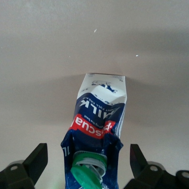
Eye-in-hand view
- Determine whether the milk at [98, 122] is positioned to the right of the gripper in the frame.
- yes
